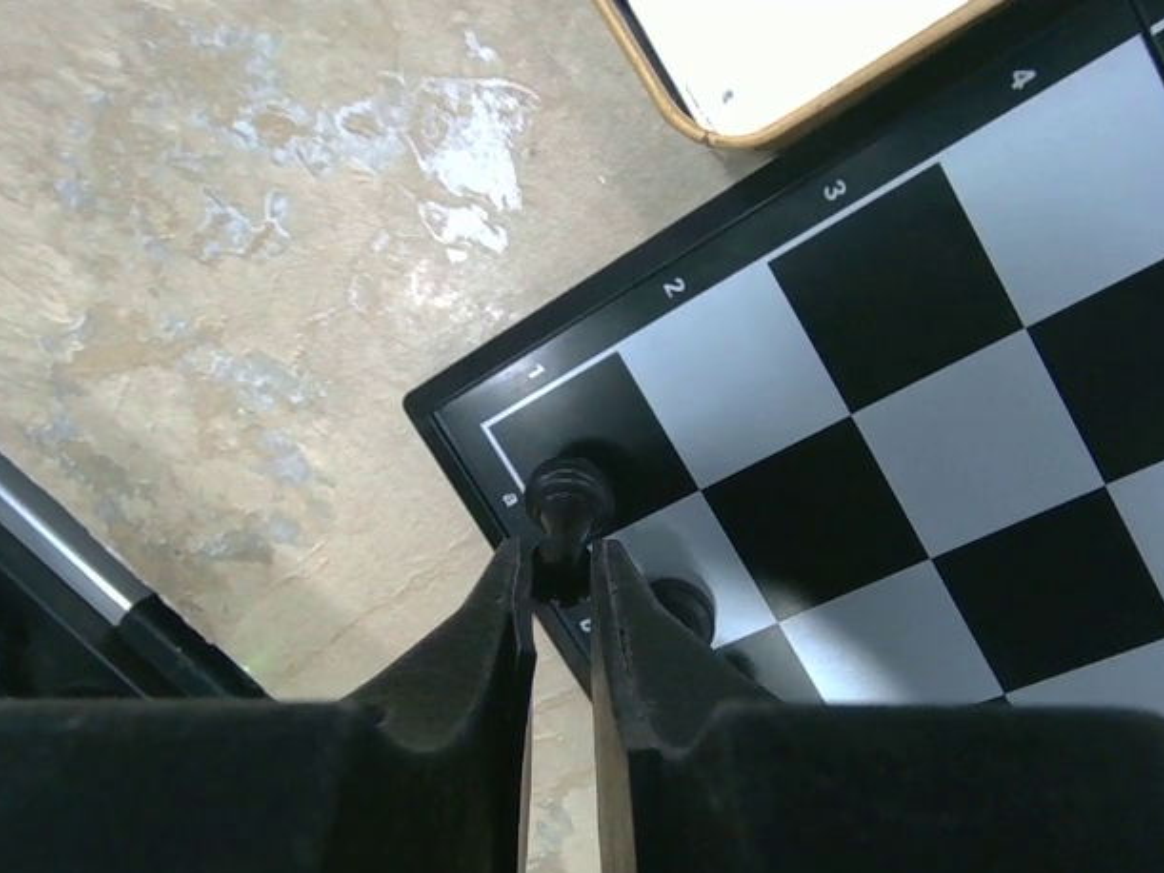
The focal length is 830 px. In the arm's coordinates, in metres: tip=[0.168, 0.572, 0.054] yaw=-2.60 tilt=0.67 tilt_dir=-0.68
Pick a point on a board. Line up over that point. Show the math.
Board: pixel (957, 389)
Where the gripper would land: (562, 555)
Gap right in the image ~ 0.066 m
Gap up in the image ~ 0.030 m
Image right, in the arm's axes = (cos(yaw), sin(yaw)) = (cos(-2.60), sin(-2.60)) = (-0.857, -0.516)
Image up, in the arm's axes = (-sin(yaw), cos(yaw)) = (0.516, -0.857)
Move = gap right * image right + gap up * image up = 0.066 * (-0.857, -0.516) + 0.030 * (0.516, -0.857) = (-0.041, -0.060) m
Target = tip + move = (0.168, 0.572) + (-0.041, -0.060) = (0.127, 0.512) m
Length of the move = sqrt((-0.041)**2 + (-0.060)**2) = 0.073 m
Lined up already (within 0.02 m)? 0.073 >= 0.02, so no
